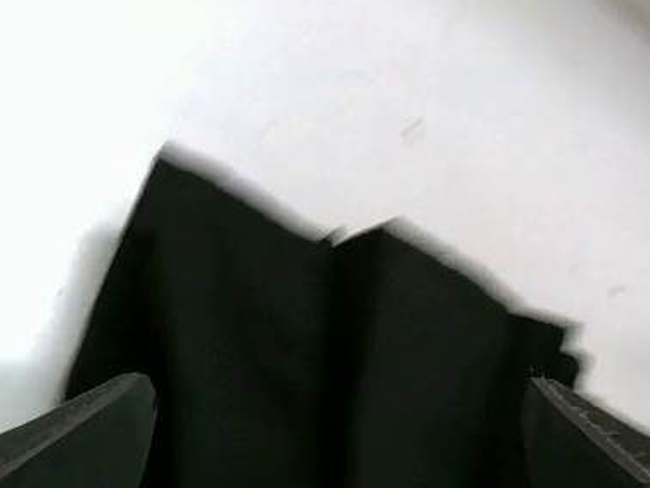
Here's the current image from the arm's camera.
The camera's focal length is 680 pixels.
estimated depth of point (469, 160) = 38.1 centimetres.
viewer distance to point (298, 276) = 25.9 centimetres.
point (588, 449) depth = 10.0 centimetres.
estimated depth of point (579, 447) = 10.4 centimetres.
